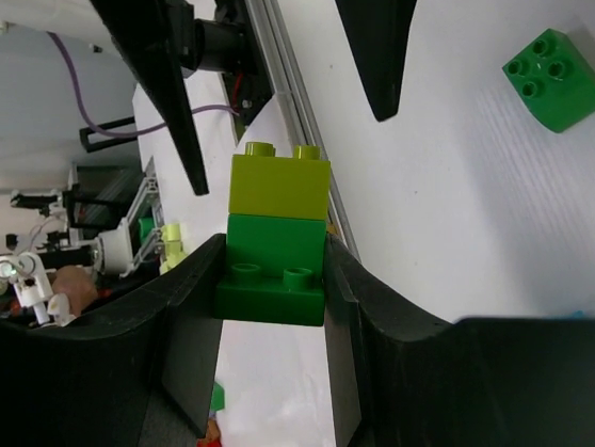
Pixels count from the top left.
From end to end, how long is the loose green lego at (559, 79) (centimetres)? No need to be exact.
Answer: 5 centimetres.
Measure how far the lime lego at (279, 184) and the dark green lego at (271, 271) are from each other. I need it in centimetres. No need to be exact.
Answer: 3 centimetres.
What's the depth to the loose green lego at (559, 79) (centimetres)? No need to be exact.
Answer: 22 centimetres.
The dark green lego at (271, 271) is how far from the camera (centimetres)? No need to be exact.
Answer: 13 centimetres.
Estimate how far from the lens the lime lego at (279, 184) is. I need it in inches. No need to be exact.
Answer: 5 inches.
